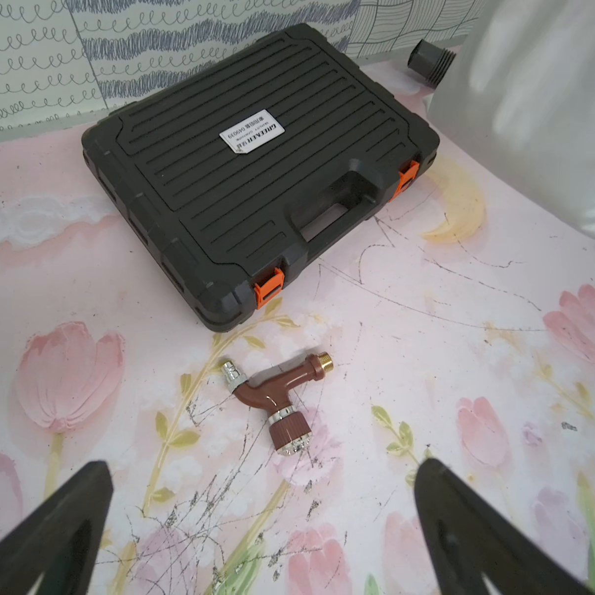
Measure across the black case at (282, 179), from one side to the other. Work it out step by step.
Real size ≈ 26.6 cm
Edge pixels: (199, 73), (332, 244)
Size in the image = √((332 − 199)² + (244 − 73)²) = 217 px
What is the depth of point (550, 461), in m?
0.358
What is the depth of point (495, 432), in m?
0.365
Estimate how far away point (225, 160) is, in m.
0.378
